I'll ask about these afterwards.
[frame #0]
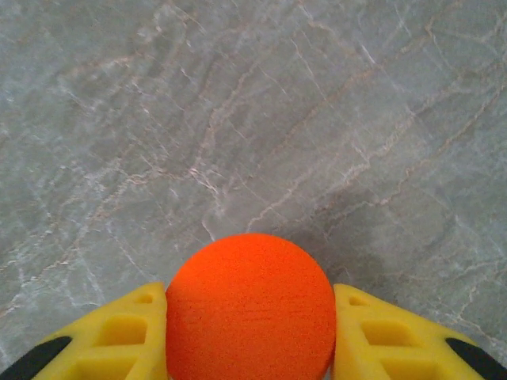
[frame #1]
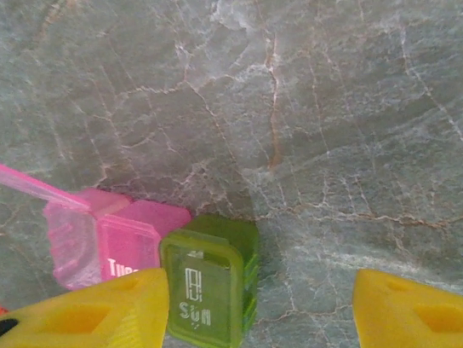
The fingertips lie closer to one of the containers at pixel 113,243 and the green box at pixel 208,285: the green box.
